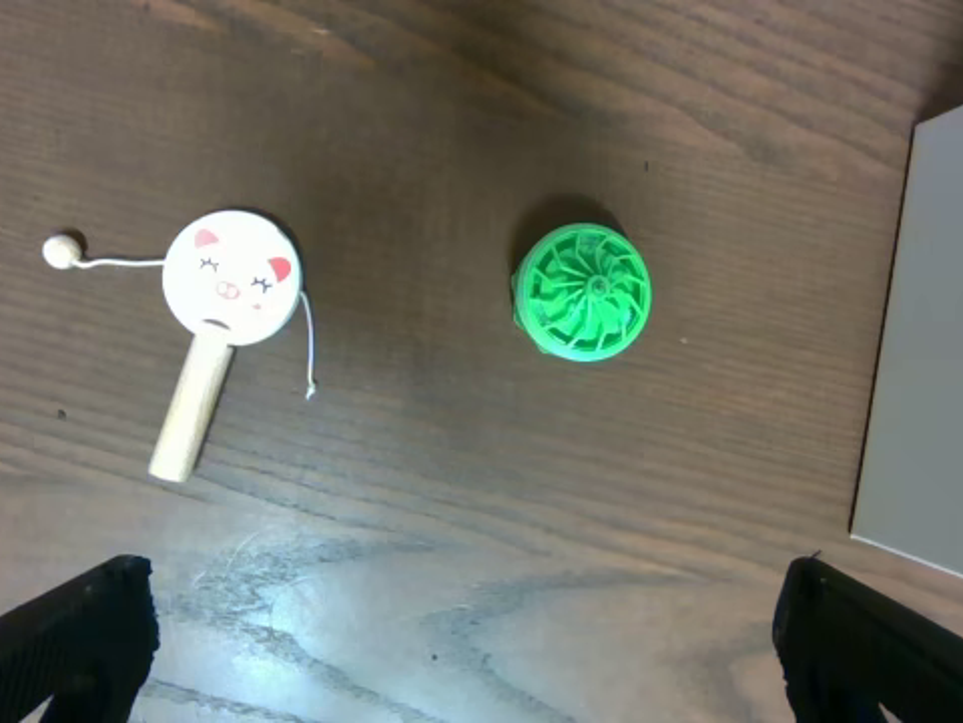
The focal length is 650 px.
<question>How far must the jaws travel forward to reach the level of the pale bare-wood handle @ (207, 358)? Report lengths in millimetres.</question>
<answer>~145 mm</answer>
<question>Compared with the jaws, is the pale bare-wood handle on the left or the right?</question>
<answer>left</answer>
<question>How far do I need to slide sideways to line up with the green ribbed toy? Report lengths in millimetres.</question>
<answer>right by 47 mm</answer>
